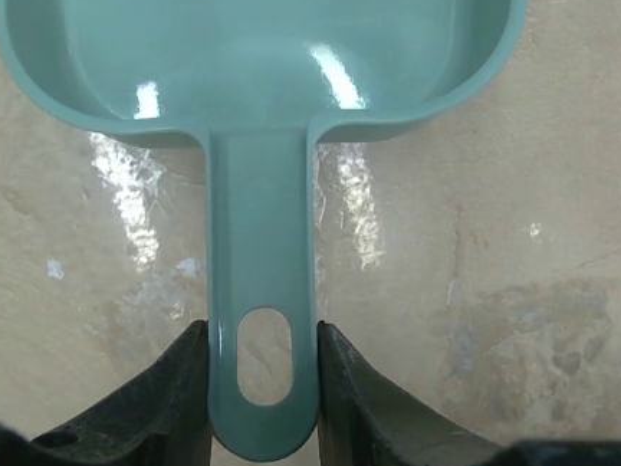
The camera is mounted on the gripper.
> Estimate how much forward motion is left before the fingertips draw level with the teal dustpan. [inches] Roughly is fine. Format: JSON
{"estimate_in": 3}
